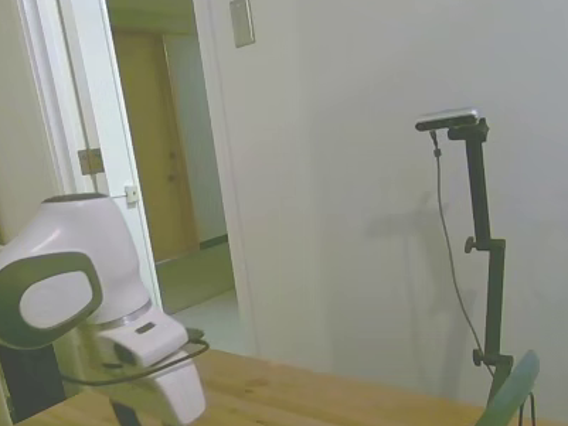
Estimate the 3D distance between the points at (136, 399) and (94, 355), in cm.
7.4
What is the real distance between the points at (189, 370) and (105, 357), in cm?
9.2
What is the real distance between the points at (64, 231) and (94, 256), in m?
0.038
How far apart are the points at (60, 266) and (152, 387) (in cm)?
17.0
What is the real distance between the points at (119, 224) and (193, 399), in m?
0.202
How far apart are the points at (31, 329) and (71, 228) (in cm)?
10.6
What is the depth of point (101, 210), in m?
0.569
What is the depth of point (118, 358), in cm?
59.4
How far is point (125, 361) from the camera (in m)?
0.589
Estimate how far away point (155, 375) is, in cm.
57.6
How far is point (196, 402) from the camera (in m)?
0.603
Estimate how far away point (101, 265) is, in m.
0.570
